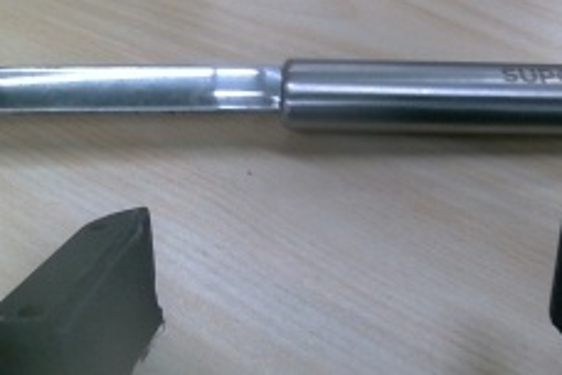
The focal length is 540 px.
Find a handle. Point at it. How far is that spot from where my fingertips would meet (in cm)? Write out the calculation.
Where the fingertips would meet: at (347, 235), depth ≈ 11.2 cm
Handle: at (506, 99), depth ≈ 14.1 cm
Forward = object depth − fingertip depth = 14.1 − 11.2 = 2.9 cm
Right of the fingertips ≈ 4.5 cm
Down from the fingertips ≈ -3.4 cm
Distance = √(forward² + right² + down²) = √(2.9² + 4.5² + (-3.4)²) = 6.3 cm
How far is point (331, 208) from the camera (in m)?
0.139
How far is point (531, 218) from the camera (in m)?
0.137
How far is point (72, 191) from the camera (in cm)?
14.4
